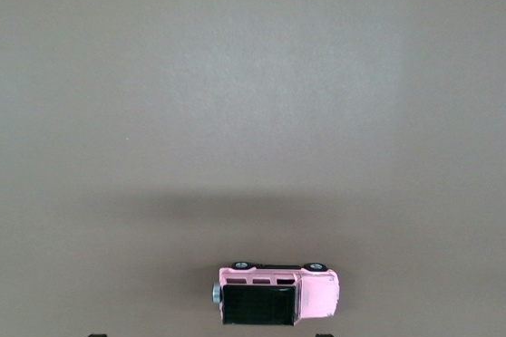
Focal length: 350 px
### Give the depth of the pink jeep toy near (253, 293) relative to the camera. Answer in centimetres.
About 33.6 cm.

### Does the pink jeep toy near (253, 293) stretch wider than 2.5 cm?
Yes.

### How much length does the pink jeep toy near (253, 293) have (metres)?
About 0.126 m.

